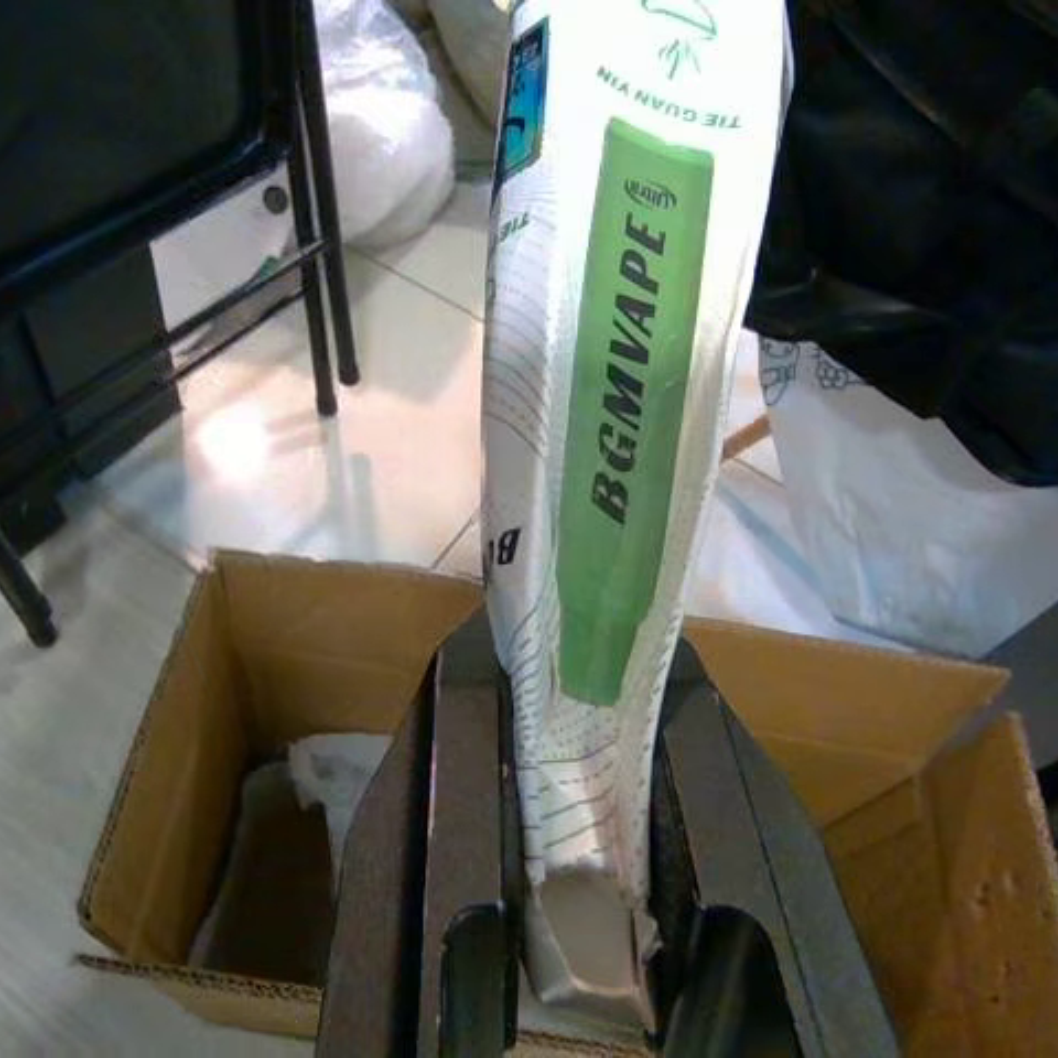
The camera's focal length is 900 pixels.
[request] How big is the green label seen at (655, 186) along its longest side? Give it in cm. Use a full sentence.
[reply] The span of the green label seen at (655, 186) along its longest direction is 4.5 centimetres.
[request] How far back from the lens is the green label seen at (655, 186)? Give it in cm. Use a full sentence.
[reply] The green label seen at (655, 186) is at a depth of 7.1 centimetres.
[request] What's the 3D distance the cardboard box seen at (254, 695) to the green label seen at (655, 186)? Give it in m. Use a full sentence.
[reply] The segment joining the cardboard box seen at (254, 695) and the green label seen at (655, 186) has a length of 0.522 metres.
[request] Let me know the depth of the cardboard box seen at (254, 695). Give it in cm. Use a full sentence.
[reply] The distance from the camera to the cardboard box seen at (254, 695) is 55.3 centimetres.
